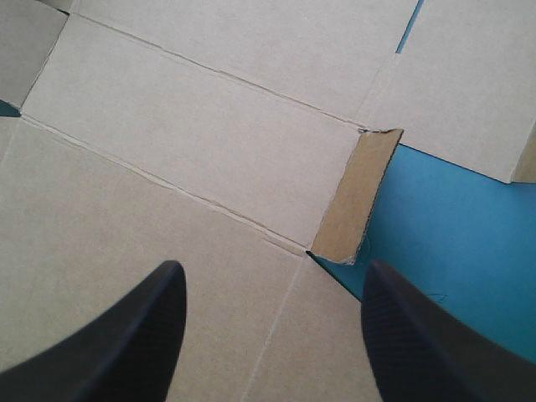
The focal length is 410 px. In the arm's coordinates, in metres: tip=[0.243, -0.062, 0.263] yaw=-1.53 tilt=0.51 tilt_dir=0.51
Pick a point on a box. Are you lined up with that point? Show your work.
Box: pixel (210, 151)
Spot straight below the gripper: (323, 253)
Offset right in the image ≈ -0.095 m
Offset up in the image ≈ 0.074 m
Image right, in the arm's axes = (cos(yaw), sin(yaw)) = (cos(-1.53), sin(-1.53)) = (0.041, -0.999)
Image up, in the arm's axes = (-sin(yaw), cos(yaw)) = (0.999, 0.041)
Move = offset right × image right + offset up × image up = -0.095 × (0.041, -0.999) + 0.074 × (0.999, 0.041) = (0.070, 0.098) m
Target = tip + move = (0.243, -0.062) + (0.070, 0.098) = (0.313, 0.036) m
Distance to move = √(0.070² + 0.098²) = 0.120 m
Lined up (within 0.02 m)? 0.120 ≥ 0.02, so no
